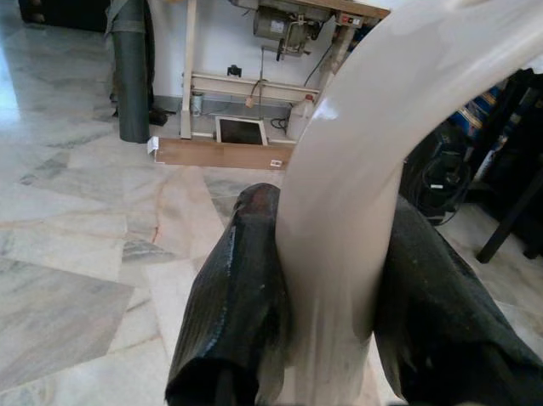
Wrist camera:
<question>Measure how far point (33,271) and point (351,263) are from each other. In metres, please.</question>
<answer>About 1.076 m.</answer>
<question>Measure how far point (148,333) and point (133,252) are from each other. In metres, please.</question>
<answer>About 0.281 m.</answer>
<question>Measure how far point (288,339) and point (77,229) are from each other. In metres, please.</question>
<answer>About 1.153 m.</answer>
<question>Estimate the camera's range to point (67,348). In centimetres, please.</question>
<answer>About 76.7 cm.</answer>
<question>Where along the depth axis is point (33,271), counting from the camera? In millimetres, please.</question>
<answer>About 904 mm.</answer>
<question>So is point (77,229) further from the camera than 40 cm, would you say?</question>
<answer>Yes.</answer>
